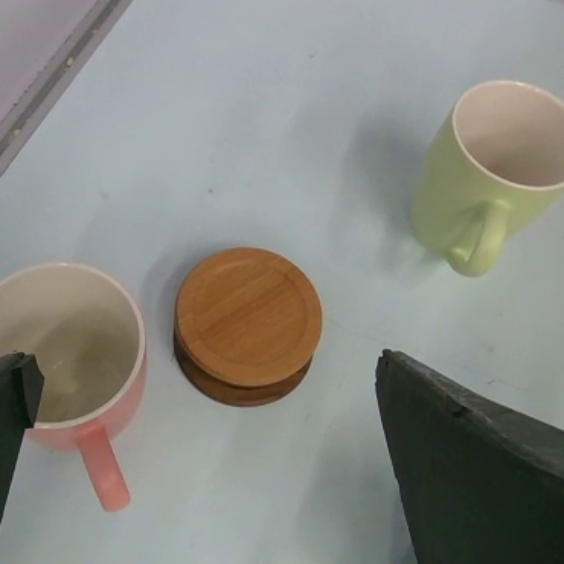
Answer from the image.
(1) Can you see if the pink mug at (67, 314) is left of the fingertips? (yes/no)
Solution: Yes.
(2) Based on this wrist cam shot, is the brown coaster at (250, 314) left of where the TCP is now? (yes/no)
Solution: No.
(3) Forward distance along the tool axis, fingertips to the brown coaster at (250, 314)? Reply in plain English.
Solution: The brown coaster at (250, 314) lies ahead of the gripper tips, along the gripper axis, by 142 mm.
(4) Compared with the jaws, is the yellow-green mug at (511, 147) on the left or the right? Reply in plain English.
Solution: Measured against the claw, the yellow-green mug at (511, 147) lies right.
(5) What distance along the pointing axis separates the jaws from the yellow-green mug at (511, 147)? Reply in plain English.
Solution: The forward distance from the fingertips along the tool axis to the yellow-green mug at (511, 147) is 237 mm.
